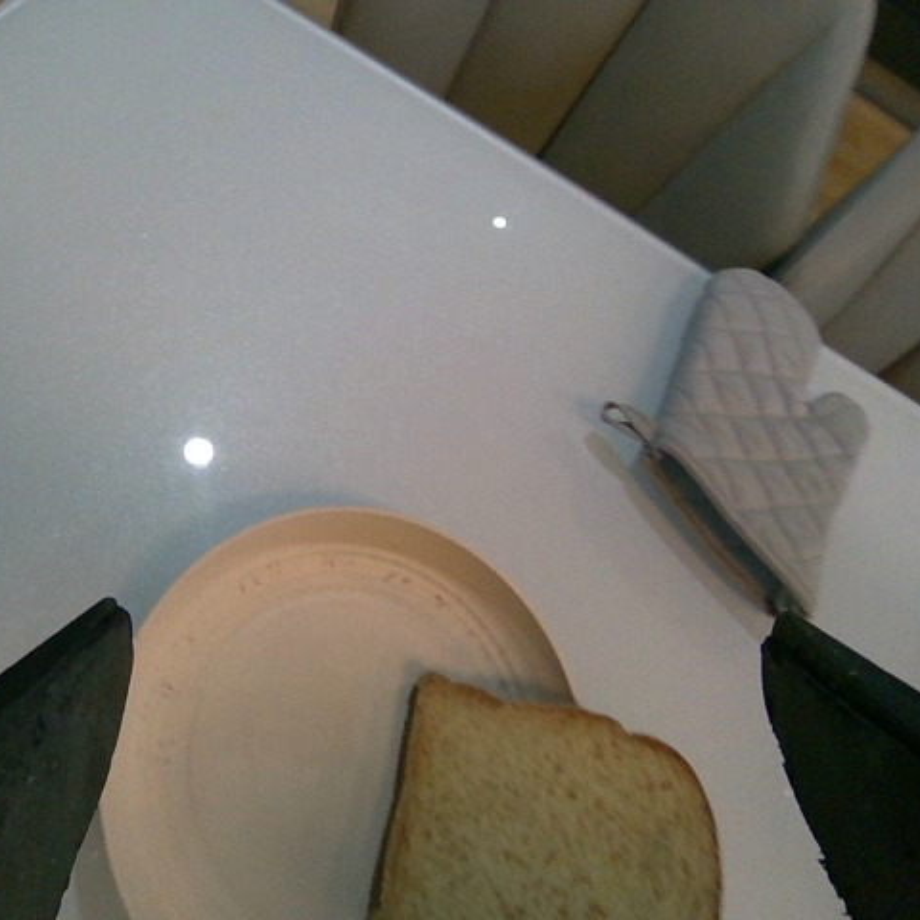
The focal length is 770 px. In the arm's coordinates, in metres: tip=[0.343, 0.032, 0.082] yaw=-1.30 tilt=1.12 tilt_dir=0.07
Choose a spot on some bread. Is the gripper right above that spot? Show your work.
Bread: pixel (533, 809)
Where the gripper would land: (151, 829)
Offset right in the picture ≈ 0.152 m
Offset up in the picture ≈ 0.012 m
Picture right, in the arm's axes = (cos(yaw), sin(yaw)) = (cos(-1.30), sin(-1.30)) = (0.267, -0.964)
Picture up, in the arm's axes = (-sin(yaw), cos(yaw)) = (0.964, 0.267)
Move = offset right × picture right + offset up × picture up = 0.152 × (0.267, -0.964) + 0.012 × (0.964, 0.267) = (0.052, -0.143) m
Goal = tip + move = (0.343, 0.032) + (0.052, -0.143) = (0.395, -0.111) m
Distance to move = √(0.052² + (-0.143)²) = 0.152 m
Lined up (within 0.02 m)? 0.152 ≥ 0.02, so no
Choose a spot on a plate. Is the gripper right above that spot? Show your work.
Plate: pixel (282, 656)
Where the gripper would land: (151, 829)
Offset right in the picture ≈ 0.049 m
Offset up in the picture ≈ 0.077 m
Picture right, in the arm's axes = (cos(yaw), sin(yaw)) = (cos(-1.30), sin(-1.30)) = (0.267, -0.964)
Picture up, in the arm's axes = (-sin(yaw), cos(yaw)) = (0.964, 0.267)
Move = offset right × picture right + offset up × picture up = 0.049 × (0.267, -0.964) + 0.077 × (0.964, 0.267) = (0.087, -0.027) m
Goal = tip + move = (0.343, 0.032) + (0.087, -0.027) = (0.430, 0.005) m
Distance to move = √(0.087² + (-0.027)²) = 0.091 m
Lined up (within 0.02 m)? 0.091 ≥ 0.02, so no
